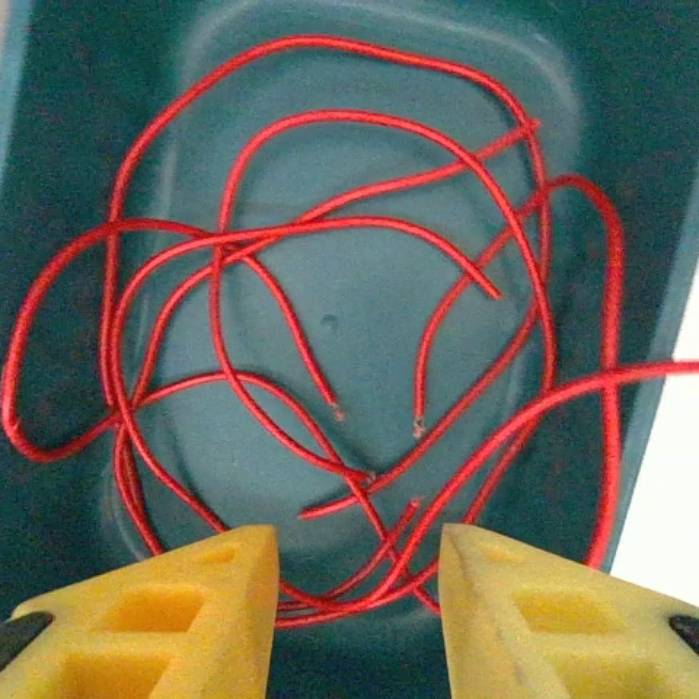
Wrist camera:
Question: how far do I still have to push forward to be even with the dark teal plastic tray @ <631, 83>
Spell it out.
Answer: eleven centimetres

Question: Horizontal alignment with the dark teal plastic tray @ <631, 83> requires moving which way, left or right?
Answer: right

